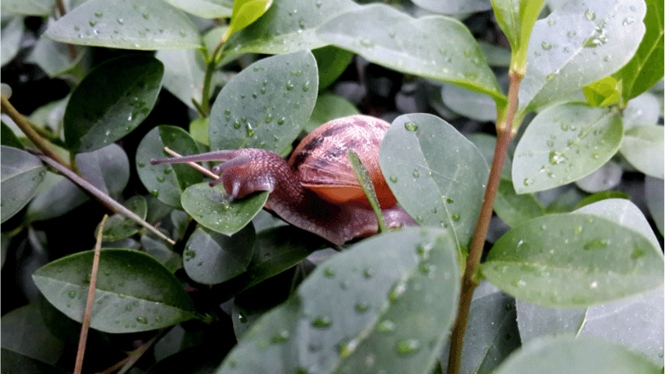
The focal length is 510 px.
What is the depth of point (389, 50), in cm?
7.2
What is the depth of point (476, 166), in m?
0.090
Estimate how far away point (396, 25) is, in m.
0.074
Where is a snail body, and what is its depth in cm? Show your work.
Location: (314, 180)
Endpoints: (150, 161), (391, 192)
Size in pixels = √((391 − 150)² + (192 − 161)²) = 243 px
Real size ≈ 6.3 cm
Depth = focal length × real size ÷ size in pixels = 510 × 6.3 ÷ 243 = 13.2 cm
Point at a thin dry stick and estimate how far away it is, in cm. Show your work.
Location: (102, 196)
Endpoints: (38, 154), (174, 243)
Size in pixels = √((174 − 38)² + (243 − 154)²) = 163 px
Real size ≈ 3.4 cm
Depth = focal length × real size ÷ size in pixels = 510 × 3.4 ÷ 163 = 10.6 cm
